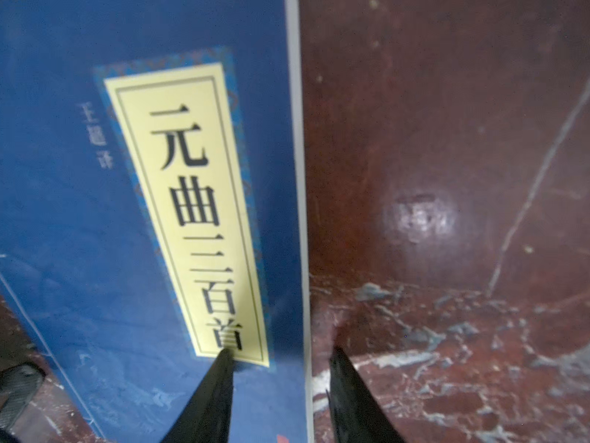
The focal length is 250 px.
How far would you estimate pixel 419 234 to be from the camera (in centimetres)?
7.6

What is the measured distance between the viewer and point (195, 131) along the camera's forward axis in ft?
0.200

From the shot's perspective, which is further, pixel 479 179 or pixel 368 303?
pixel 368 303

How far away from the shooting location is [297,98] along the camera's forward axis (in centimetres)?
6.1

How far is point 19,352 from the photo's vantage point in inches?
5.23

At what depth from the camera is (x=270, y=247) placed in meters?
0.073

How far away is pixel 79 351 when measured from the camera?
107mm

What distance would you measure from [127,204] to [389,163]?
76 mm

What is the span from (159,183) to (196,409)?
5.8 cm

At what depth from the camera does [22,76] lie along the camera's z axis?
0.059m

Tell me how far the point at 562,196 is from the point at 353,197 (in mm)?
52

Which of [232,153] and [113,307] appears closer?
[232,153]

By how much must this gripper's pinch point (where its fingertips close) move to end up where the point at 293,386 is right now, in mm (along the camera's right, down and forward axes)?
(4, 11, 3)

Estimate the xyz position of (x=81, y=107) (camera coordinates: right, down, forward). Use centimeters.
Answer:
(-5.6, -2.8, 6.1)

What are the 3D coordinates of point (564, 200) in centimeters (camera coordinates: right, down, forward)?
(6.9, -0.5, 6.8)

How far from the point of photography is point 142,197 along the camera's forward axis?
70 mm

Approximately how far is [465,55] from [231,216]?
2.62 inches

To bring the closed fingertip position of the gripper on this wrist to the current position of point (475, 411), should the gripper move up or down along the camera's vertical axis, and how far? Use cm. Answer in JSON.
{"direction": "down", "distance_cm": 2.1}

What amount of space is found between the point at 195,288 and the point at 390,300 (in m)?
0.066

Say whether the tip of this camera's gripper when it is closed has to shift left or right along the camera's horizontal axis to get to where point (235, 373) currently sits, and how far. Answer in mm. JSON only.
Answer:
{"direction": "left", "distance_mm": 19}

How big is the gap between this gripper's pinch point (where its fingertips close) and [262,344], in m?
0.012

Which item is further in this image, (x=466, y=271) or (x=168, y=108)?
(x=466, y=271)

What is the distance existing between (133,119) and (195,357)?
0.083 m

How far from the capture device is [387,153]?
68 millimetres

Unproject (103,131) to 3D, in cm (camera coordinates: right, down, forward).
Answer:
(-5.2, -2.3, 6.3)
